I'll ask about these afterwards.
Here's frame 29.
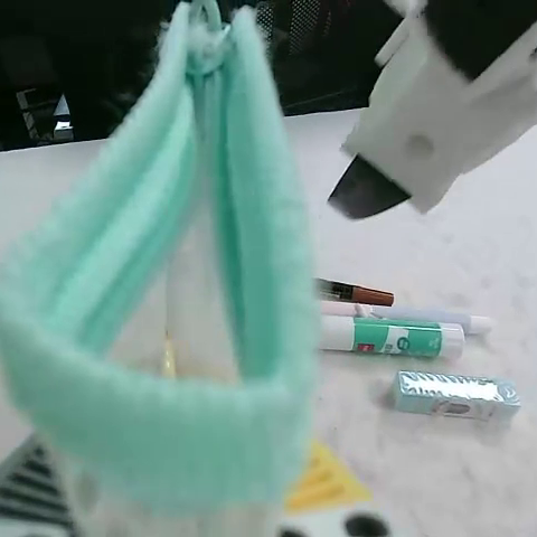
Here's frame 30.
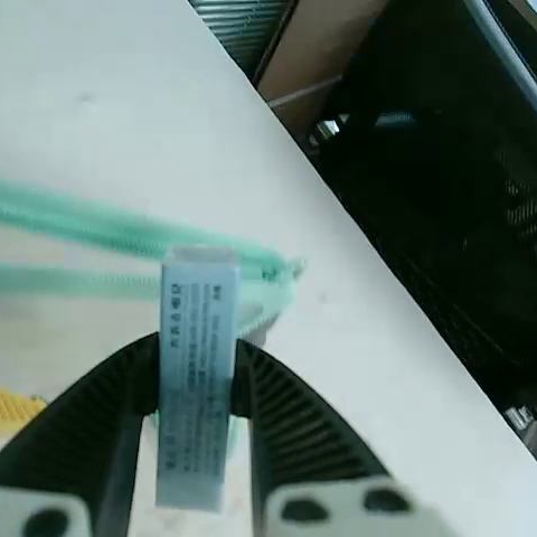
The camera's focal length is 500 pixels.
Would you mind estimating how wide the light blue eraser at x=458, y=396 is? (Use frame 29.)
around 21 millimetres
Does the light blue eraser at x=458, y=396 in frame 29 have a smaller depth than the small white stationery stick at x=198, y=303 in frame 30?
no
